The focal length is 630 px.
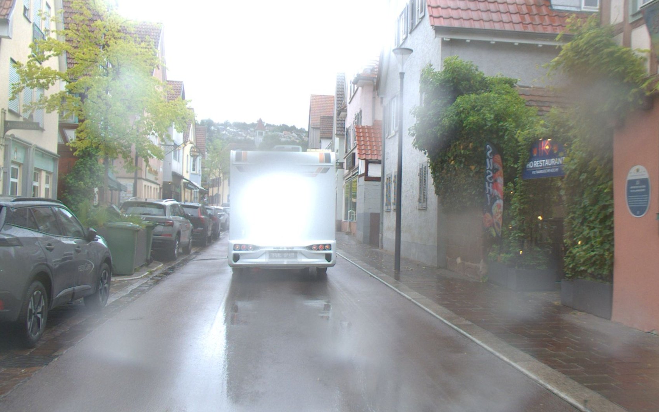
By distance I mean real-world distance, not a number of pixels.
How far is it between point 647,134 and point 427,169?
953cm

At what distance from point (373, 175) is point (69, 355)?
859 inches

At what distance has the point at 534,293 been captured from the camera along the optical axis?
11286 millimetres

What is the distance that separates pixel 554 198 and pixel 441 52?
19.9 feet

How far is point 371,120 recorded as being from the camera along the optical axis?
3067cm

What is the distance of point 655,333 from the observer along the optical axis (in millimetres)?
7635

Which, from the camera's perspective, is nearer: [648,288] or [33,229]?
[33,229]

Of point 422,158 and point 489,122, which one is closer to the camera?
point 489,122

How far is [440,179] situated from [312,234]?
3.87m

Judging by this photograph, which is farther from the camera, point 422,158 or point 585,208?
point 422,158

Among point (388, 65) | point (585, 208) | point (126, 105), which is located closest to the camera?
point (585, 208)

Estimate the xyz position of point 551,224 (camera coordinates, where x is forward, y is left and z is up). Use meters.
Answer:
(11.61, -4.12, -0.32)

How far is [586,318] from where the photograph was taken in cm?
872

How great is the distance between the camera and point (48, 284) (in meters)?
6.90

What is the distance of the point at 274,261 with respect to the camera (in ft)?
41.8

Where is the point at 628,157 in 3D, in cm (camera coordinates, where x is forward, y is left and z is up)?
(822, -396, 61)

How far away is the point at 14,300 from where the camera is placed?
637cm

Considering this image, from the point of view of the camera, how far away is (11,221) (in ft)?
21.2

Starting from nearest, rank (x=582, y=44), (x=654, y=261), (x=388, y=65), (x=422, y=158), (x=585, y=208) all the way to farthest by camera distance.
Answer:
(x=654, y=261) < (x=582, y=44) < (x=585, y=208) < (x=422, y=158) < (x=388, y=65)

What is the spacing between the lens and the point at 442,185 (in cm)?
1496

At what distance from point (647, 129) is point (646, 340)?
2.50 m

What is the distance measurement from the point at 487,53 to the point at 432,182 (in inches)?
138

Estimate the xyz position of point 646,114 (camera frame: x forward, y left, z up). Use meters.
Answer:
(7.86, -4.02, 1.10)
